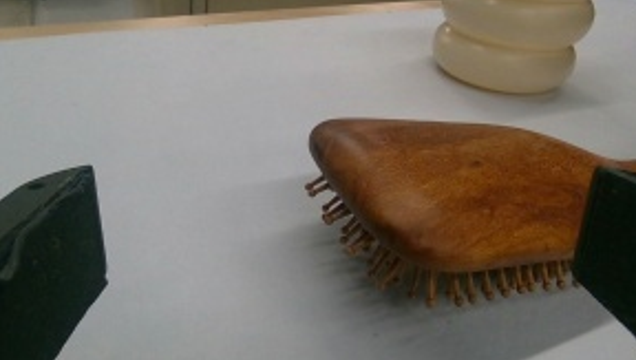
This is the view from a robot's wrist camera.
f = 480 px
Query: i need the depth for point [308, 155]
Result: 0.263 m
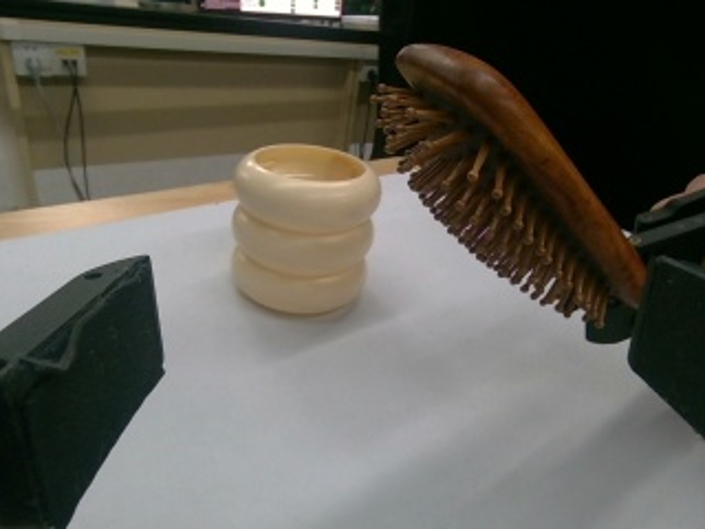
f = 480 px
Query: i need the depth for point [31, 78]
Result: 1.289 m
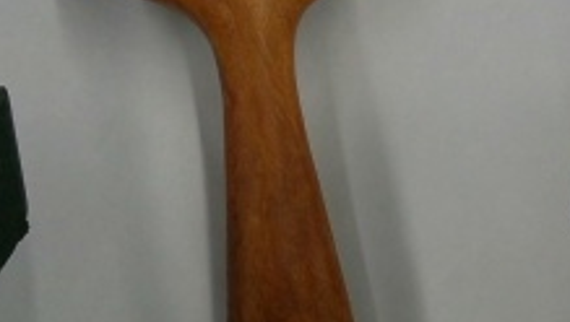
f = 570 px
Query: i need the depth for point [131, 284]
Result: 0.142 m
